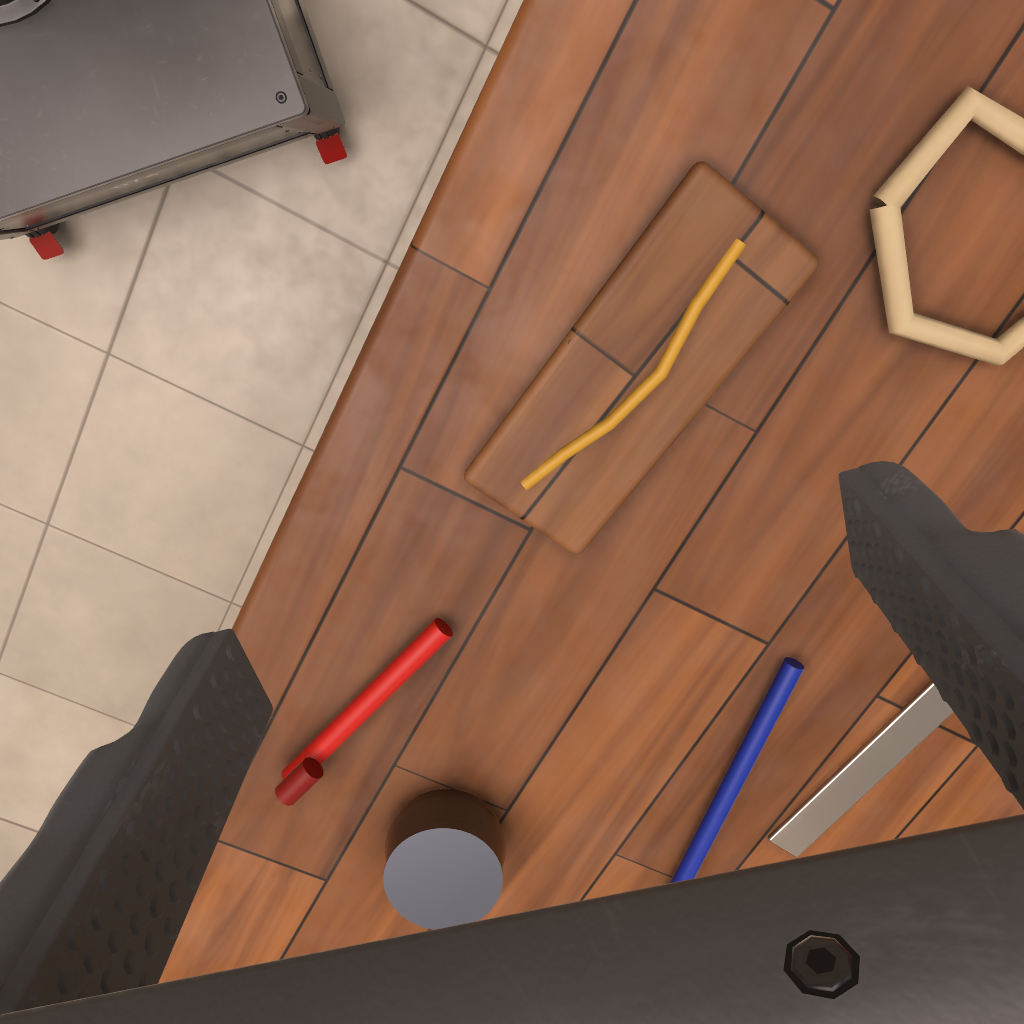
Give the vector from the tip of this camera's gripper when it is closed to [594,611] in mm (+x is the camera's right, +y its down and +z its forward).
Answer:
(50, 49, 395)

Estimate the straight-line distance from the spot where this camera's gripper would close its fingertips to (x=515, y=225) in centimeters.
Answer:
35.0

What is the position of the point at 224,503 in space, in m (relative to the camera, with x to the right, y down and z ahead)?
(-0.444, -0.013, 1.303)

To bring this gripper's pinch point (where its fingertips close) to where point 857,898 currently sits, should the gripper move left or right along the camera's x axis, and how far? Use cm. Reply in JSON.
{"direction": "right", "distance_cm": 2.0}

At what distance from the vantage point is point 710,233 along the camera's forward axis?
0.45 meters

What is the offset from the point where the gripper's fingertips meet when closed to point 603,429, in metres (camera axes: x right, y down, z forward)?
(0.048, -0.063, 0.332)

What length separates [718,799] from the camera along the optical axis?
23.46 inches

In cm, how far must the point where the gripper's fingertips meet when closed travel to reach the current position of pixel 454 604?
39.6

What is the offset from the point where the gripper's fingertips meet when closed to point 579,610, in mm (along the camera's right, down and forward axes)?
(40, 48, 395)

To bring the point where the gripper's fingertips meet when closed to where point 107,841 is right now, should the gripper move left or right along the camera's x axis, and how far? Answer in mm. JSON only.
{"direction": "left", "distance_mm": 57}

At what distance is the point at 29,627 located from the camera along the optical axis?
1.38 metres

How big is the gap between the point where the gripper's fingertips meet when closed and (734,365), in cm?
36.1

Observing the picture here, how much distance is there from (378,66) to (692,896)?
3.934 ft

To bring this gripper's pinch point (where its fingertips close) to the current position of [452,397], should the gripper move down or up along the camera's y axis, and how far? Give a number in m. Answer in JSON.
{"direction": "up", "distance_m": 0.083}

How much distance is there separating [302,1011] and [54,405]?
1359 millimetres

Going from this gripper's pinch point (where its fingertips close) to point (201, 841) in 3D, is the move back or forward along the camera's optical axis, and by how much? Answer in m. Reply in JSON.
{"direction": "back", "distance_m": 0.024}

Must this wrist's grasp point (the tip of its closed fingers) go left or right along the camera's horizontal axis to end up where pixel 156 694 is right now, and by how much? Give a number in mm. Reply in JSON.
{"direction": "left", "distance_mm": 64}

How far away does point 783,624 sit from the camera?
0.56 metres

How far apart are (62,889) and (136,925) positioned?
0.01m

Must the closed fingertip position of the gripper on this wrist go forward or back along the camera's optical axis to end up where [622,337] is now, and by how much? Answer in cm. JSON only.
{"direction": "forward", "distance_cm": 31.7}
